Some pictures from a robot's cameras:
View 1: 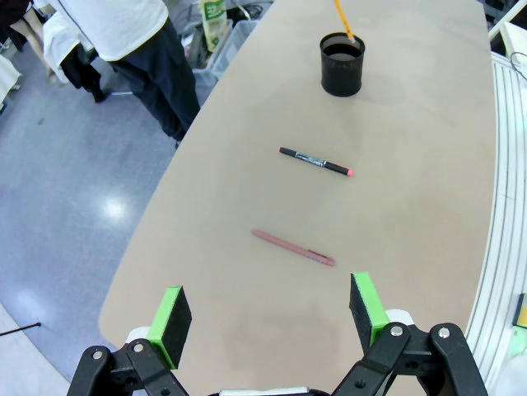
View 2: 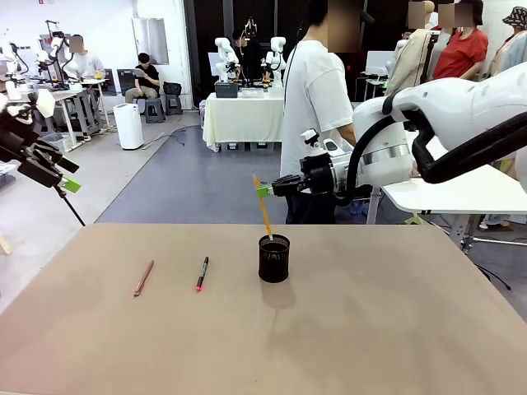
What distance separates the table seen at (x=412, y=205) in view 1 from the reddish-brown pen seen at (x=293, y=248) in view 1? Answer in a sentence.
My estimate is 21 cm.
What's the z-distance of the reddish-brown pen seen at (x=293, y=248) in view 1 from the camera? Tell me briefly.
46 cm, roughly.
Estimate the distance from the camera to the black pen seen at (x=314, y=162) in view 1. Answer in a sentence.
I'd say 51 cm.
